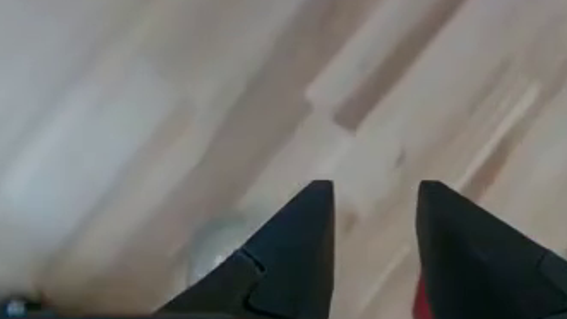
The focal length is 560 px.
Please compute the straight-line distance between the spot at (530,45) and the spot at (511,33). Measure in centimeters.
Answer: ~1.8 cm
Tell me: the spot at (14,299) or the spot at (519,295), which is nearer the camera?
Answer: the spot at (519,295)
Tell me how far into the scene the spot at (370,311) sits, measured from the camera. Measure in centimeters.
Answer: ~40.2 cm
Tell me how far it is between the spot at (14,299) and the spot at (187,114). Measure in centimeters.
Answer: ~15.3 cm
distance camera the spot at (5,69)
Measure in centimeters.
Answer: ~33.4 cm
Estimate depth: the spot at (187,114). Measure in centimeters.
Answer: ~35.4 cm
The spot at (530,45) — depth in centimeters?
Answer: ~37.5 cm
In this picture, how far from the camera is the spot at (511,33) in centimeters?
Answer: ~37.1 cm
